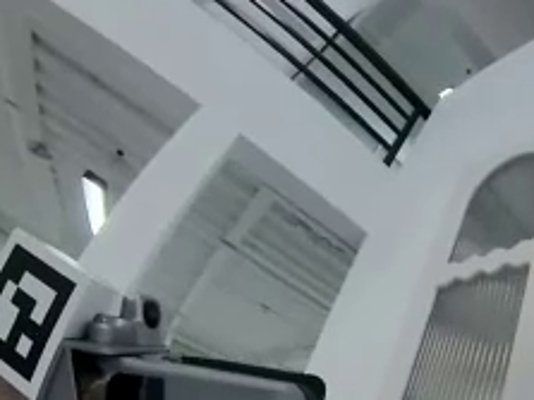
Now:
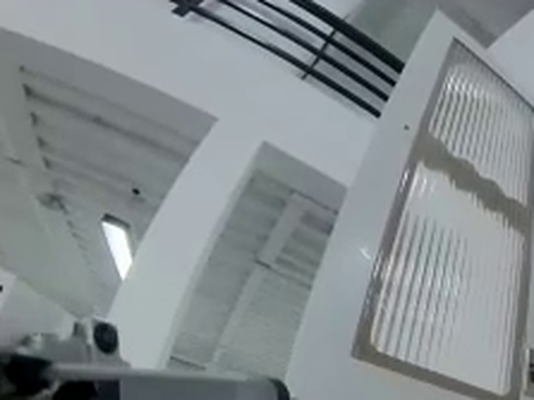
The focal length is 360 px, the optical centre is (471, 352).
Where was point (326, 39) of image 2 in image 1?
[327, 40]
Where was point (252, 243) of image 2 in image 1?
[221, 220]
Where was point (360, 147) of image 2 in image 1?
[337, 153]
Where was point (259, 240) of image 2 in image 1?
[228, 219]
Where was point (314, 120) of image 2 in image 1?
[294, 120]
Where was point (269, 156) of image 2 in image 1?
[243, 149]
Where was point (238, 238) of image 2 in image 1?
[210, 215]
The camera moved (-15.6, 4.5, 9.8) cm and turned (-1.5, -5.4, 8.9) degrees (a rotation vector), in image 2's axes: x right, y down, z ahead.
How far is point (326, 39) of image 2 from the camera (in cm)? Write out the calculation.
Same point in image 1: (327, 40)
Lens distortion: too large to triangulate
Estimated depth ≈ 176.0 cm
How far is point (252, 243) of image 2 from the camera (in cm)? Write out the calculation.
Same point in image 1: (221, 220)
Lens distortion: too large to triangulate
Estimated depth ≈ 228.4 cm
